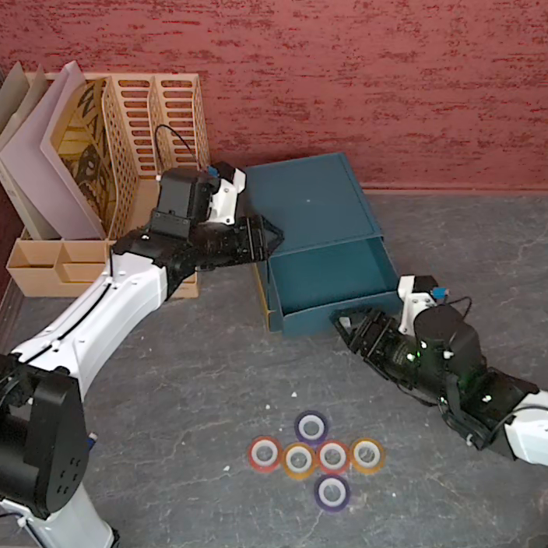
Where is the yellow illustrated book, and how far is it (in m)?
(82, 142), 1.006 m
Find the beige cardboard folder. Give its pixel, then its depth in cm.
(19, 93), 97.8 cm
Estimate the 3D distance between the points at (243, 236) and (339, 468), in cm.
39.0
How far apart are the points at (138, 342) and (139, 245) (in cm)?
41.4
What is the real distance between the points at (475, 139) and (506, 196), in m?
0.156
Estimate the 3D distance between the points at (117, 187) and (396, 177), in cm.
59.3
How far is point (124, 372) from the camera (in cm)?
96.6
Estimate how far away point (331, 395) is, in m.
0.940
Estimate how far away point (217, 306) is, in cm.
104.8
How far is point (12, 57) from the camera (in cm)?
102.2
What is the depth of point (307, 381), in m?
0.957
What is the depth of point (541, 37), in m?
0.990
